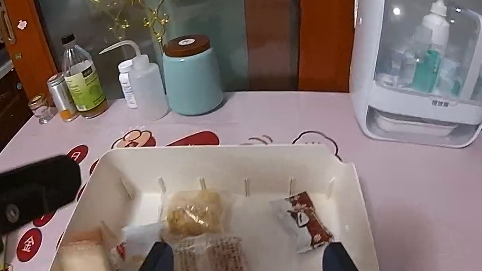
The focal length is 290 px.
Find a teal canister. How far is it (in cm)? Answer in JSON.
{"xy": [190, 66], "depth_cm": 46.6}
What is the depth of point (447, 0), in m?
0.295
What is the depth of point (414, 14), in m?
0.321
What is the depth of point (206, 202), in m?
0.351
